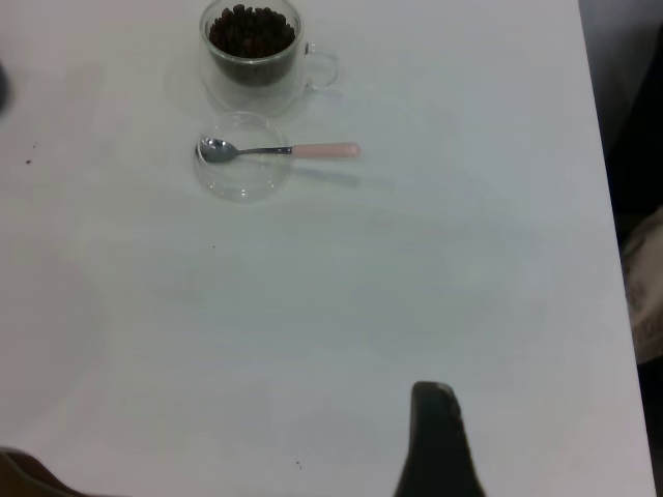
Operator: I'd like to know the distance between the spoon at pixel <322, 151> and the spot at <595, 275>. No need to be exact. Write numbers in words.
Robot: twenty-five centimetres
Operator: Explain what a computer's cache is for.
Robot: A cache keeps recently or often used data close at hand so it can be fetched more quickly.
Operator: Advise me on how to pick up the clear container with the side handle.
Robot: Grip it gently by its handle or around its sides and keep it upright so the contents don't spill.
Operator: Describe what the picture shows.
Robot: A clear glass cup of dark beans sits on a white table near a small clear dish with a pink-handled spoon across it, with dark shapes around the edges of the view.
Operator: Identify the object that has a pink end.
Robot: It is a small metal spoon with a pink handle.
